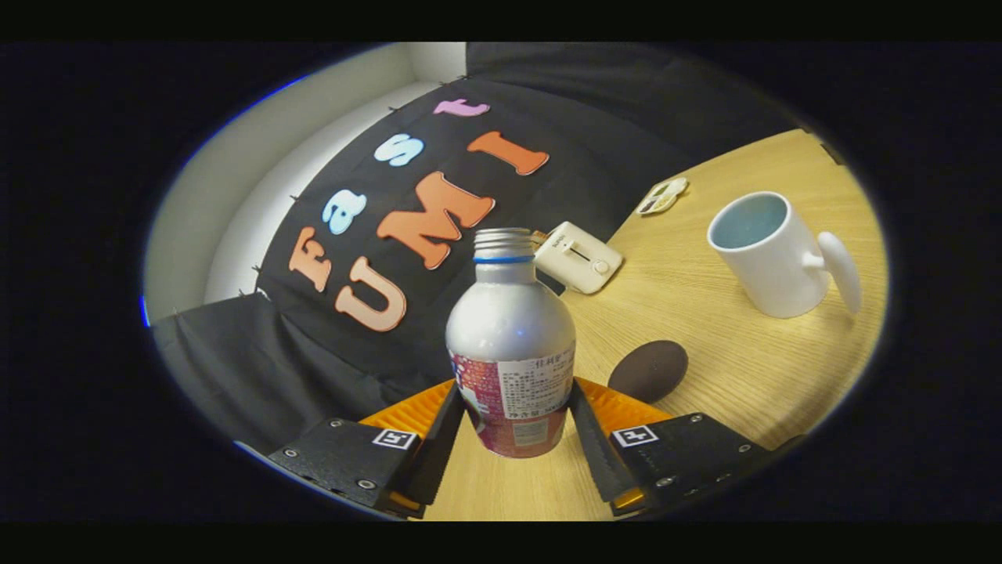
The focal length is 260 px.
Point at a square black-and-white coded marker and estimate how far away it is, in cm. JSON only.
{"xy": [635, 435], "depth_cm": 6.9}
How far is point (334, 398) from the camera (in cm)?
94.2
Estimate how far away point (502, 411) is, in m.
0.11
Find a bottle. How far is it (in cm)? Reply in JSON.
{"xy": [510, 327], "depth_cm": 10.3}
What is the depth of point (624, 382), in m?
0.26
